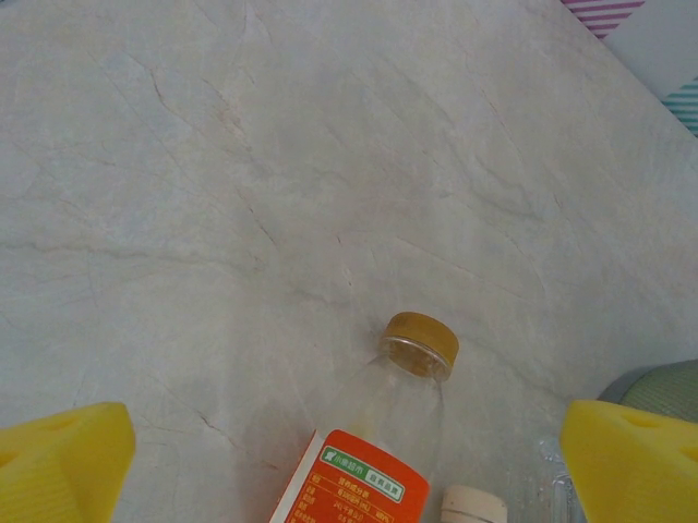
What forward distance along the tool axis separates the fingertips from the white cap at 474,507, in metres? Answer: 0.070 metres along the approach axis.
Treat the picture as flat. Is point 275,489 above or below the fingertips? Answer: Point 275,489 appears below the fingertips in the picture.
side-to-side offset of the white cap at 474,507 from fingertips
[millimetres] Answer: It's 66 millimetres right.
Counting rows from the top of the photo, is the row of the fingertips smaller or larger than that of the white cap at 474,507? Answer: The row number is smaller for the fingertips.
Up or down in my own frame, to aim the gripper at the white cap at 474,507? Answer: Move the gripper down.
